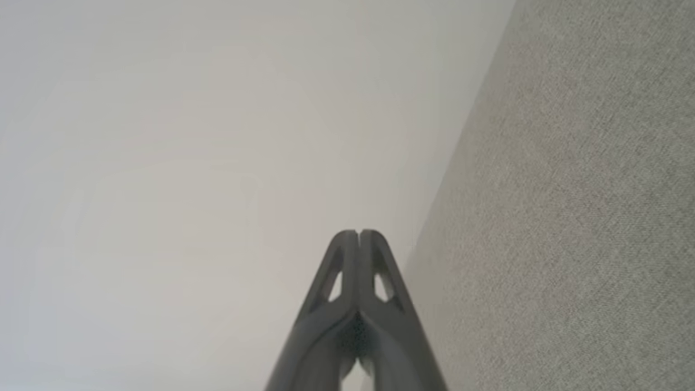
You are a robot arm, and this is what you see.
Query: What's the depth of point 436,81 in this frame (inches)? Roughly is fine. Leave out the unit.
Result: 24
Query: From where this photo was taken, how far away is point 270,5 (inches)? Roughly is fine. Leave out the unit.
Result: 21
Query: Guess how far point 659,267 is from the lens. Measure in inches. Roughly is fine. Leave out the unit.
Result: 7
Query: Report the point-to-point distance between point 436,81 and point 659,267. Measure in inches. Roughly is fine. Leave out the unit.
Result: 19
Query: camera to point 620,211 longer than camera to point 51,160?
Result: No
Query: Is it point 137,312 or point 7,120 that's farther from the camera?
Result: point 137,312
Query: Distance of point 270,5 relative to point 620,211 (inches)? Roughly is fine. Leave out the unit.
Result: 18
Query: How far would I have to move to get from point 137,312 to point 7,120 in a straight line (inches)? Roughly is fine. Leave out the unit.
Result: 15
